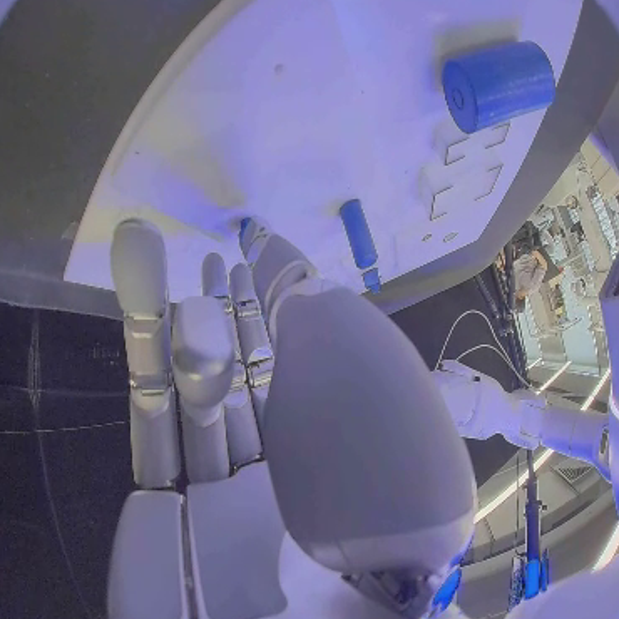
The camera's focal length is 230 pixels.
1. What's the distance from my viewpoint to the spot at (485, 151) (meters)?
Approximately 0.122 m
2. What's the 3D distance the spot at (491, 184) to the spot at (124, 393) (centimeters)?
Approximately 88.1 cm
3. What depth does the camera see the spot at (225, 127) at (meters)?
Approximately 0.091 m
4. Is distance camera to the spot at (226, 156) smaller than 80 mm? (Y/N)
N
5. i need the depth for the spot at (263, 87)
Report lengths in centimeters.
Approximately 8.0 cm
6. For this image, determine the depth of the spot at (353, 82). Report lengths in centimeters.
Approximately 8.7 cm
